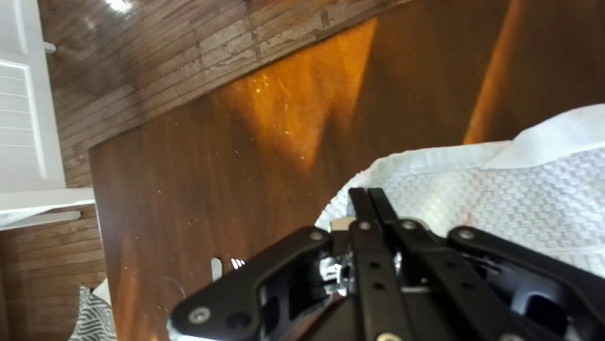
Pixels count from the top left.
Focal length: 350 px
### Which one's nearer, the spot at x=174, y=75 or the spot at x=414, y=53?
the spot at x=414, y=53

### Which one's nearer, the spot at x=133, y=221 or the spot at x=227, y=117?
the spot at x=227, y=117

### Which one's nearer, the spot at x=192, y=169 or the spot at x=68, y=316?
the spot at x=192, y=169

